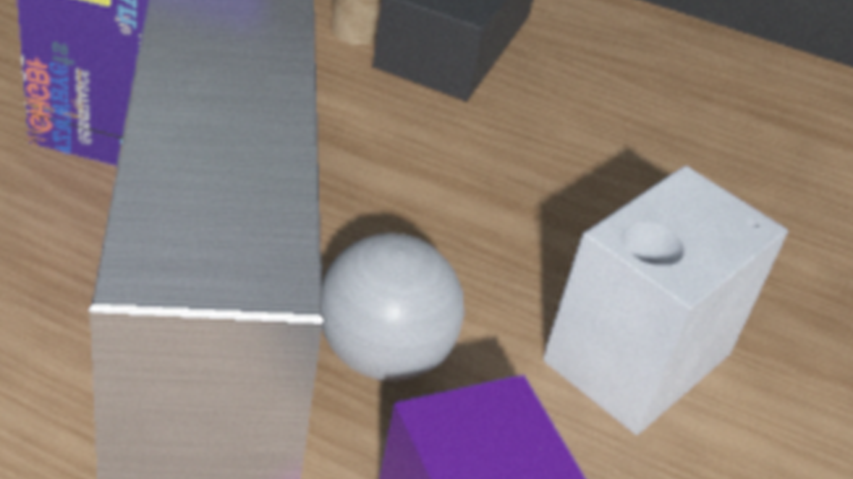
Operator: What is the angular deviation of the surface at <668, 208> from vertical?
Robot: 90 deg
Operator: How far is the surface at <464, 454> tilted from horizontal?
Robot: 0 deg
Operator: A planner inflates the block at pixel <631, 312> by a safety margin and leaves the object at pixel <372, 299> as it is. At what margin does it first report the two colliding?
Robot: 1.5 inches
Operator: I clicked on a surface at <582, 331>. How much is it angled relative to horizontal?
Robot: 90 deg
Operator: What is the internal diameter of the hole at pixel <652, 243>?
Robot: 0.9 inches
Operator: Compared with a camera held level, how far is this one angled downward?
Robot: 42 deg
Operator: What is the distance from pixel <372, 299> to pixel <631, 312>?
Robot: 3.8 inches
